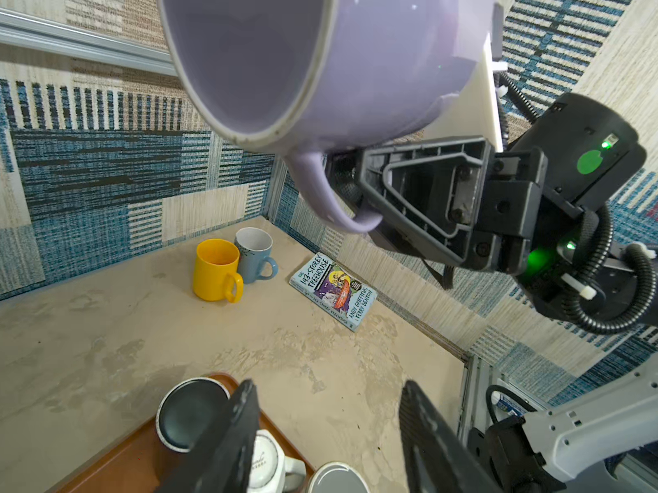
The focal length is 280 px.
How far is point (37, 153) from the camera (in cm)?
41.6
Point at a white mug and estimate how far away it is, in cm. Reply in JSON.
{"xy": [277, 475], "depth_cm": 29.1}
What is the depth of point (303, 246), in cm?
84.7
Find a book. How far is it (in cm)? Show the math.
Position in the image: (323, 281)
Edge pixels: (302, 267), (366, 312)
Span in the image = √((366 - 302)² + (312 - 267)²) = 78 px
Physical span ≈ 19.5 cm
Distance from the camera = focal length · physical span / span in the image = 280 · 19.5 / 78 = 70.0 cm
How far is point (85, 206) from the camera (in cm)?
50.3
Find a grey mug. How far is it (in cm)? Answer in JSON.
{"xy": [258, 240], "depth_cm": 65.0}
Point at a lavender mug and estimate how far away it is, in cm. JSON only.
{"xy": [307, 79], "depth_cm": 5.9}
